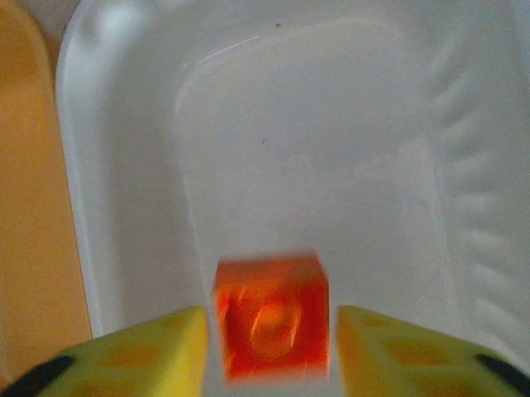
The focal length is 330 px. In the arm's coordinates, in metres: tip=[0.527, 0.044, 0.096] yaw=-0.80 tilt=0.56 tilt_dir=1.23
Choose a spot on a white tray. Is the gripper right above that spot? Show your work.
White tray: at (352, 130)
Where the gripper would land: (311, 273)
Error right in the image ≈ 0.022 m
Error up in the image ≈ 0.072 m
Image right, in the arm's axes = (cos(yaw), sin(yaw)) = (cos(-0.80), sin(-0.80)) = (0.697, -0.717)
Image up, in the arm's axes = (-sin(yaw), cos(yaw)) = (0.717, 0.697)
Move = error right * image right + error up * image up = 0.022 * (0.697, -0.717) + 0.072 * (0.717, 0.697) = (0.067, 0.034) m
Goal = tip + move = (0.527, 0.044) + (0.067, 0.034) = (0.594, 0.078) m
Length of the move = sqrt(0.067^2 + 0.034^2) = 0.075 m
Lined up (within 0.02 m)? 0.075 >= 0.02, so no
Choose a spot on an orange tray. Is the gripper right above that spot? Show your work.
Orange tray: at (43, 302)
Where the gripper would land: (311, 273)
Error right in the image ≈ -0.182 m
Error up in the image ≈ -0.027 m
Image right, in the arm's axes = (cos(yaw), sin(yaw)) = (cos(-0.80), sin(-0.80)) = (0.697, -0.717)
Image up, in the arm's axes = (-sin(yaw), cos(yaw)) = (0.717, 0.697)
Move = error right * image right + error up * image up = -0.182 * (0.697, -0.717) + (-0.027) * (0.717, 0.697) = (-0.146, 0.112) m
Goal = tip + move = (0.527, 0.044) + (-0.146, 0.112) = (0.381, 0.156) m
Length of the move = sqrt((-0.146)^2 + 0.112^2) = 0.184 m
Lined up (within 0.02 m)? 0.184 >= 0.02, so no
